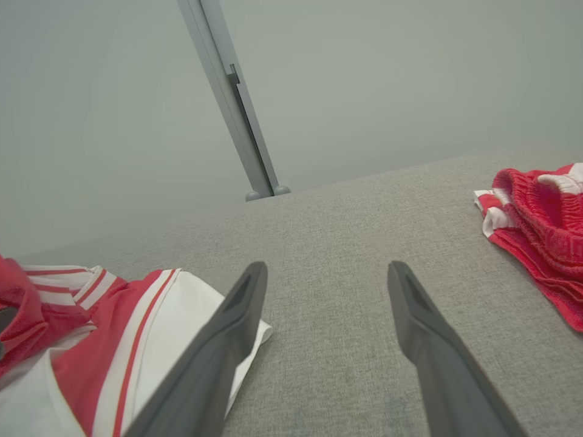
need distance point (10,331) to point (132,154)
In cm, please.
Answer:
64.0cm.
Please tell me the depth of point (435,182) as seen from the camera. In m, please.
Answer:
0.326m.
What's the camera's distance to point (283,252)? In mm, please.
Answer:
273mm.
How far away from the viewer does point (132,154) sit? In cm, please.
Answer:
73.4cm.
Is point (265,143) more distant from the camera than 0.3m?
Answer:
Yes.
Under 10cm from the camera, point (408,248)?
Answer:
No.
